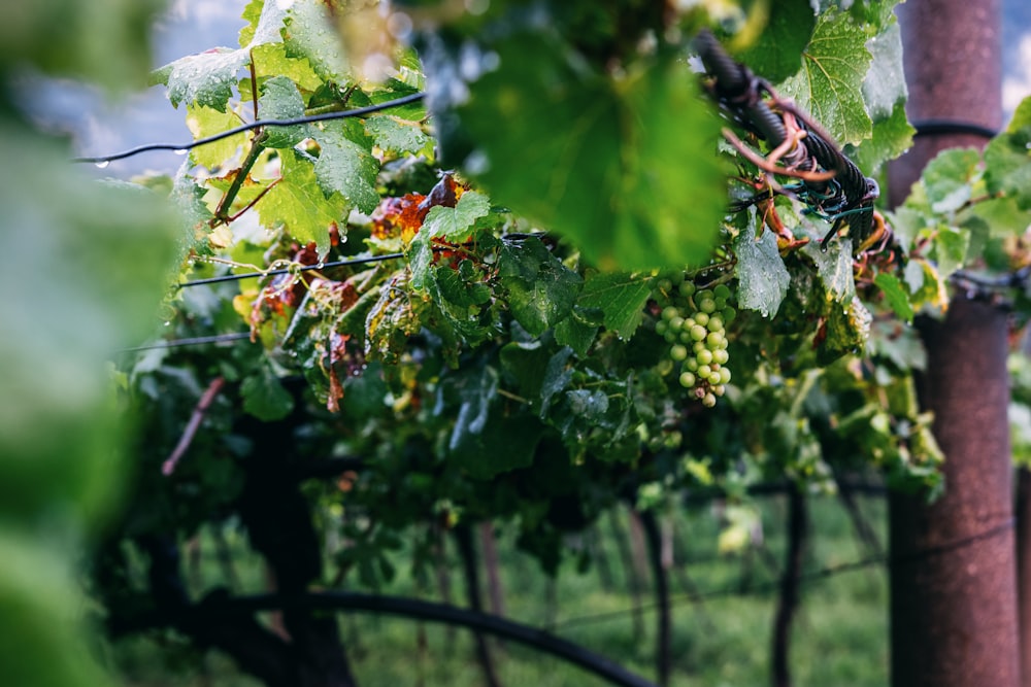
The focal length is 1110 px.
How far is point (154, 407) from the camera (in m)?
1.33
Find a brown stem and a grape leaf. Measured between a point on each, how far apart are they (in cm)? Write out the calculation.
Brown stem: pixel (193, 425), depth ≈ 122.1 cm
Grape leaf: pixel (590, 151), depth ≈ 44.4 cm
Difference across the image ≈ 42.0 cm
Depth difference = 122.1 − 44.4 = 77.7 cm
Straight-line distance = √(difference across the image² + depth difference²) = √(42.0² + 77.7²) = 88.3 cm
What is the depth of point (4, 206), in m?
0.37
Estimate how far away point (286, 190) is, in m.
0.81
